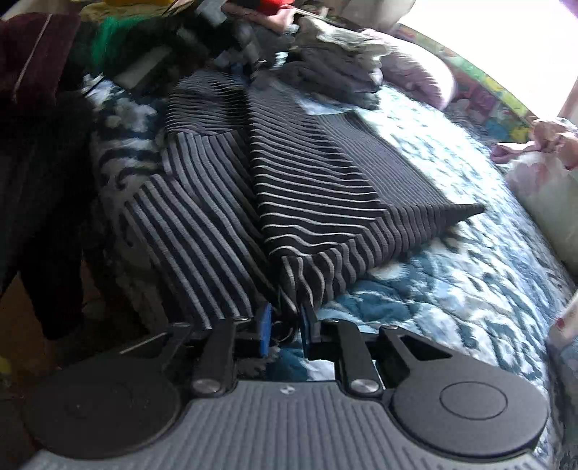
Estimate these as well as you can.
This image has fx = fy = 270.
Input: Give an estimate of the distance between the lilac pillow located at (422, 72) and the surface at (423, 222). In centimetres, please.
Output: 124.4cm
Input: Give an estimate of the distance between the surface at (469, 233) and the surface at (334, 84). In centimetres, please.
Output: 40.0cm
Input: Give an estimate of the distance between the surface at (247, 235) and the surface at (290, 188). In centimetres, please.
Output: 6.0cm
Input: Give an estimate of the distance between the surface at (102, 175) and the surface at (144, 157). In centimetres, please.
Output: 6.0cm
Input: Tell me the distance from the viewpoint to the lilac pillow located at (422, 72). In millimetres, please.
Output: 1022mm
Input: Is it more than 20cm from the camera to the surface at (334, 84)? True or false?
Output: true
